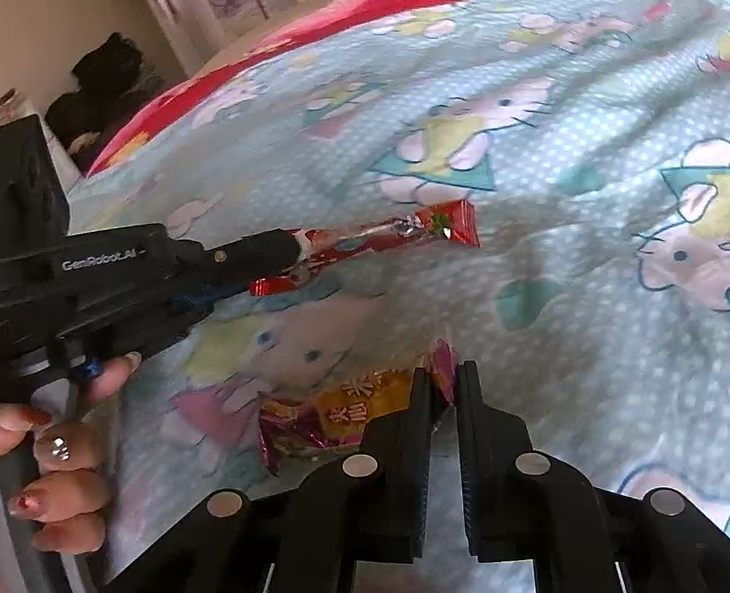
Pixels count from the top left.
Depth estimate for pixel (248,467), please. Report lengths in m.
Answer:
~0.146 meters
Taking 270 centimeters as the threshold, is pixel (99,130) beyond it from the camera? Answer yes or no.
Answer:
No
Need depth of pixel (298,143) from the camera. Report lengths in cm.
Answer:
~26.6 centimeters
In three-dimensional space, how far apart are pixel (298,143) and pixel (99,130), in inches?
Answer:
~66.6 inches
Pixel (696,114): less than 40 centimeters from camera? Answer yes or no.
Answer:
Yes
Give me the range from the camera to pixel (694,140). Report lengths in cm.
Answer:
~15.5 centimeters
